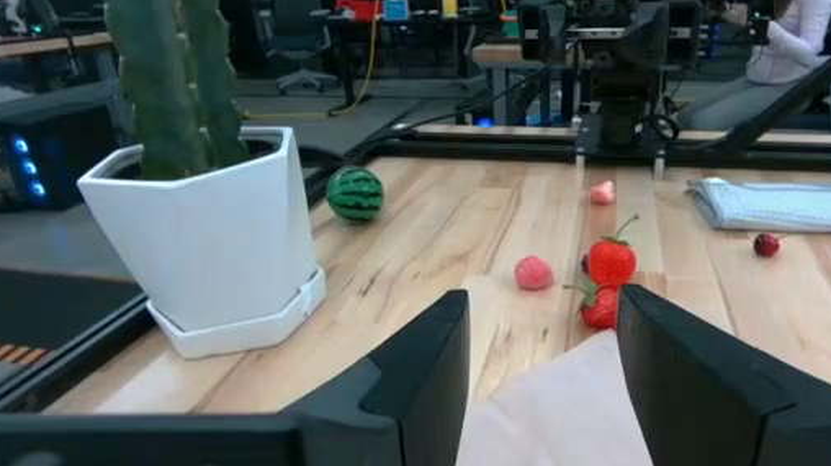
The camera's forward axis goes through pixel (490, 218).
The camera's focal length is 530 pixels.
> Hey, could you tell me where the green striped ball sits relative to the gripper camera? Give me x, y, z in cm, with the axes defined as x right, y down, z forward.
(-14.5, -3.1, 57.2)
